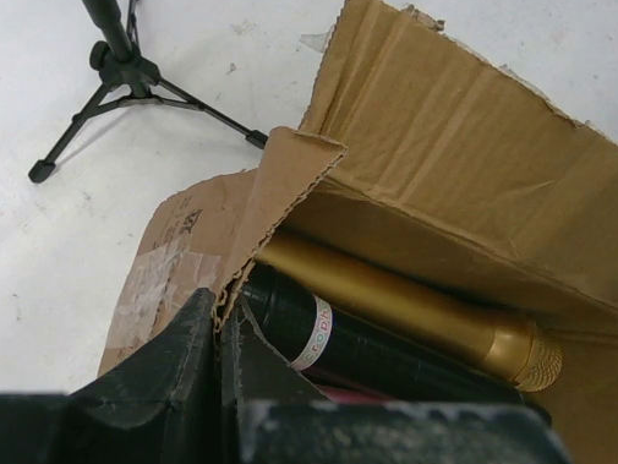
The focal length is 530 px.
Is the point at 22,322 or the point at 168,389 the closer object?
the point at 168,389

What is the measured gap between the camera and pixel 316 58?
0.453 meters

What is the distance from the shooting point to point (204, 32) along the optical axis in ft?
1.476

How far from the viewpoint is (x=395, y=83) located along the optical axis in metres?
0.195

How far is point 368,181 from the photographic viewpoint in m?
0.210

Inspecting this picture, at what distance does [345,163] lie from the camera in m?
0.203

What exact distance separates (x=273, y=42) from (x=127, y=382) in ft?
1.370

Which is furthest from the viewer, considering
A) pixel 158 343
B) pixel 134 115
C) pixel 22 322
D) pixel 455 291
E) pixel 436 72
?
pixel 134 115

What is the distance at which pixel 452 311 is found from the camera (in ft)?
1.001

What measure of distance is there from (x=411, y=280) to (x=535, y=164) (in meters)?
0.103

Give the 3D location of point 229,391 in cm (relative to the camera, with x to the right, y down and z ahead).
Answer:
(-1.2, 2.4, 7.9)

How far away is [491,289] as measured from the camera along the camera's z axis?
0.953 feet

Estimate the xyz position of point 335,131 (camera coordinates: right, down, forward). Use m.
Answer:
(0.009, -0.037, 0.198)

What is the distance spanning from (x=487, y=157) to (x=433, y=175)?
0.022 m

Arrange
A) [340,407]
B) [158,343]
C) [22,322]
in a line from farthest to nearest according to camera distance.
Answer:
[22,322]
[158,343]
[340,407]

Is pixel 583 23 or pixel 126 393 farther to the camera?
pixel 583 23

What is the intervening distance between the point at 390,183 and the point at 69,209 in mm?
298

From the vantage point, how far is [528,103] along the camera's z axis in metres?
0.210

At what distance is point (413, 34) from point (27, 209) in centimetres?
34.4

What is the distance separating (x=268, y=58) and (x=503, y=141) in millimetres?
281

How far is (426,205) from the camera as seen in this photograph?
22.2 centimetres

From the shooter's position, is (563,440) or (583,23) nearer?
(563,440)

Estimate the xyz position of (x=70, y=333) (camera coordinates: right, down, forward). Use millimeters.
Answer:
(-185, 79, 388)
